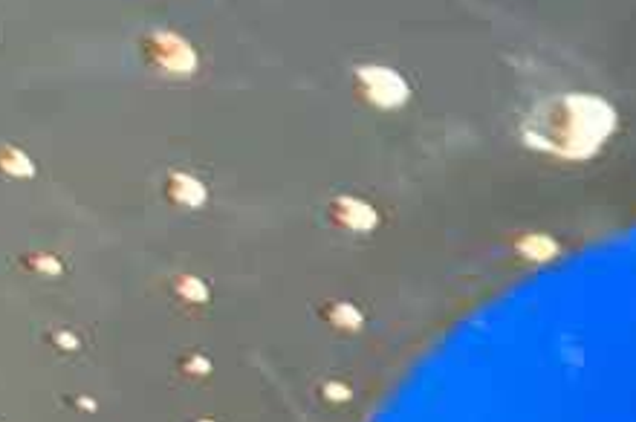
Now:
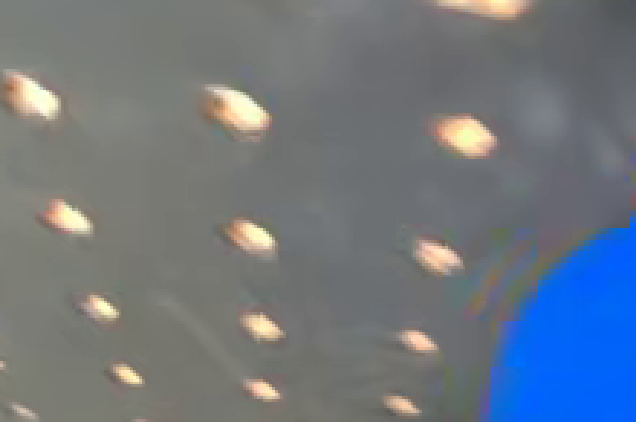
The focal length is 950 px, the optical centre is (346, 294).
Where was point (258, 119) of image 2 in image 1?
[369, 221]
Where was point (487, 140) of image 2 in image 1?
[554, 250]
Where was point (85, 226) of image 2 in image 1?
[202, 295]
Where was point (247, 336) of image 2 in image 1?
[321, 398]
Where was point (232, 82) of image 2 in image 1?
[354, 191]
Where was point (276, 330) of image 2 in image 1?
[347, 394]
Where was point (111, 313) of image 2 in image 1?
[205, 369]
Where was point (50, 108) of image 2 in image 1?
[198, 200]
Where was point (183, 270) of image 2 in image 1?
[280, 337]
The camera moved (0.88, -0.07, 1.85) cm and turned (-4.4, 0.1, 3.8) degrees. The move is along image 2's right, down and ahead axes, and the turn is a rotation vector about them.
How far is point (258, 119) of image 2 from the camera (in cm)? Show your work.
In image 1: (369, 221)
Lens distortion: small
Corrected for the turn = (369, 221) rotated by (4.4, -0.1, -3.8) degrees = (360, 146)
Parallax in x = 360 - 258 = 102 px
Pixels from centre = 360 - 346 = 14 px
Depth = (focal length · move right - pixels from centre · move ahead) / parallax = (950 · 0.88 - 14 · 1.85) / 102 = (836 - 25.9) / 102 = 810.1 / 102 = 7.9 cm
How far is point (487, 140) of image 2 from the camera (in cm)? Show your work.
In image 1: (554, 250)
Lens distortion: small
Corrected for the turn = (554, 250) rotated by (4.4, -0.1, -3.8) degrees = (548, 163)
Parallax in x = 548 - 487 = 61 px
Pixels from centre = 548 - 346 = 202 px
Depth = (focal length · move right - pixels from centre · move ahead) / parallax = (950 · 0.88 - 202 · 1.85) / 61 = (836 - 373.7) / 61 = 462.3 / 61 = 7.6 cm
